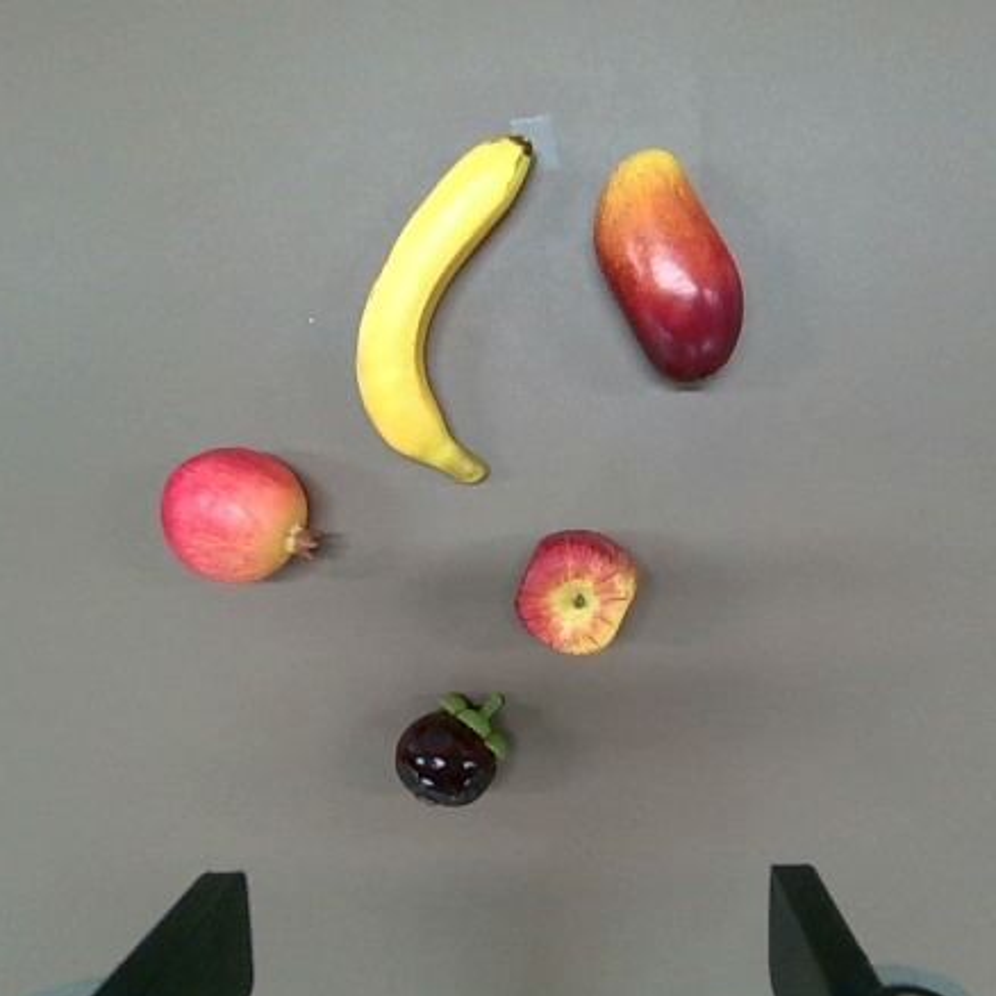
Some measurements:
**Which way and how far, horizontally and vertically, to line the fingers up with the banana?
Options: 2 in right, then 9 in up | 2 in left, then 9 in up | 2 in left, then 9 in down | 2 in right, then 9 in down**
2 in left, then 9 in up

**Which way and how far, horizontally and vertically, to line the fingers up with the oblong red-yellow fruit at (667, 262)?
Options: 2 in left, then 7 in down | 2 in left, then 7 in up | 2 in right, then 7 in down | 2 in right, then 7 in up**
2 in right, then 7 in up

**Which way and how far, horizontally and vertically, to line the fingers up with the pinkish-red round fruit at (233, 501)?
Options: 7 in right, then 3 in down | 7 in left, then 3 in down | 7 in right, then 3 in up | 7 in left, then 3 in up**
7 in left, then 3 in up

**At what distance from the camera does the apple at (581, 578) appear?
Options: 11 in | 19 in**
19 in

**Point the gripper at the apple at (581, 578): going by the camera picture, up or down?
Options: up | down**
up

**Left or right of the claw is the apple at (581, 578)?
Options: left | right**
right

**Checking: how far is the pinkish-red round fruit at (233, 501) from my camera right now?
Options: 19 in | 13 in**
19 in

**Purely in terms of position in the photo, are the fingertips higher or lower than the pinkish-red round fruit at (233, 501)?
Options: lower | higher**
lower

